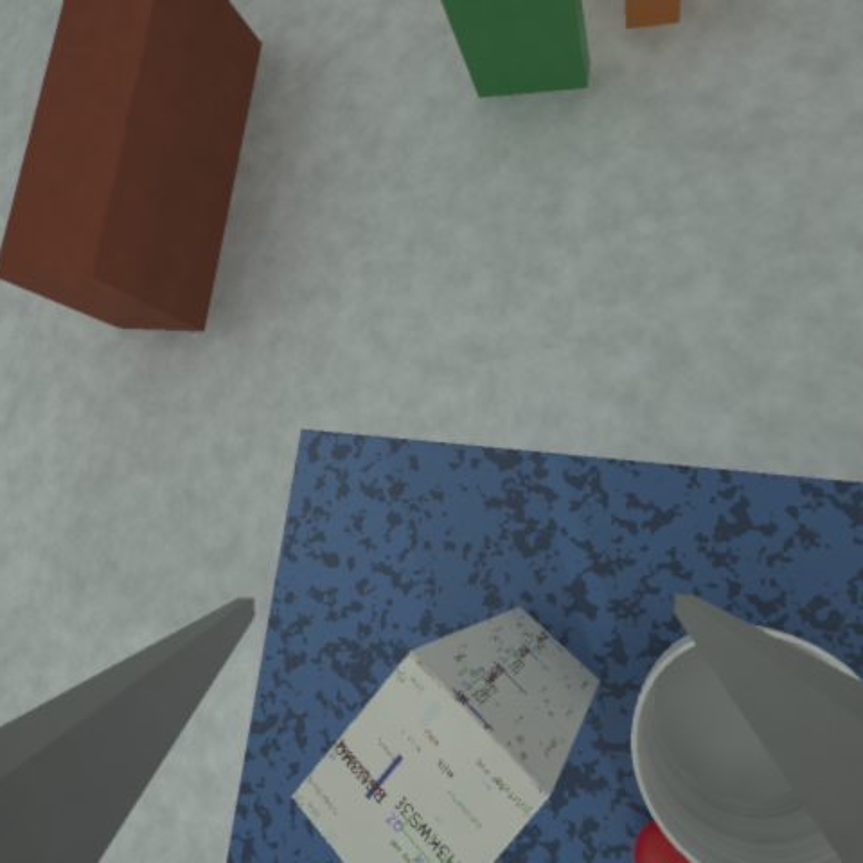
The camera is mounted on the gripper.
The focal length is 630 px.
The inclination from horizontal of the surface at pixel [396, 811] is 0°.
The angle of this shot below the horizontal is 68°.
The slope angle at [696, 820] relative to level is 85°.
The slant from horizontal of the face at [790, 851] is 85°.
